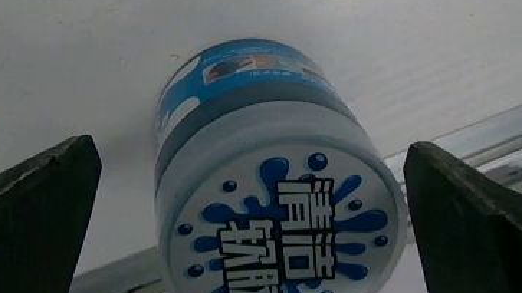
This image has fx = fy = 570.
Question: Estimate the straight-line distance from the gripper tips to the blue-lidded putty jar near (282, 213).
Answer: 0.8 inches from the fingertips.

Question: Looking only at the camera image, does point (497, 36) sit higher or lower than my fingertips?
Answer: In the camera image, point (497, 36) appears higher than the fingertips.

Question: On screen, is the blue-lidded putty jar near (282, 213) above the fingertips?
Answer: No.

